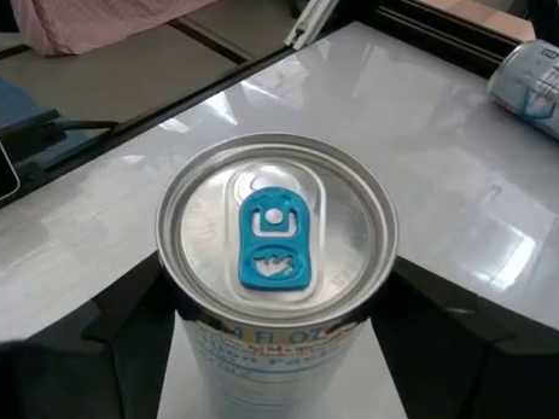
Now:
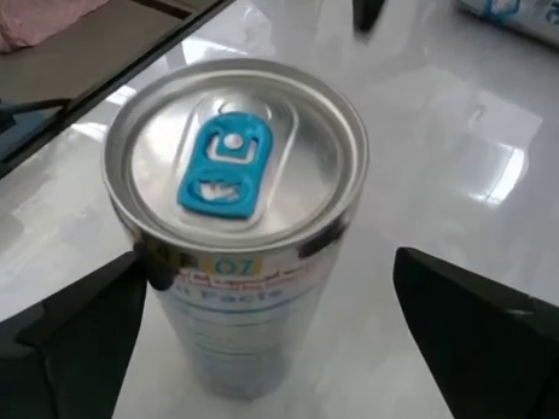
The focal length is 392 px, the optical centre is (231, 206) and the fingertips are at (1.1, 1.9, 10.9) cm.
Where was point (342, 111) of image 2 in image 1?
[376, 195]
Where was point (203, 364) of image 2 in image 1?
[222, 403]
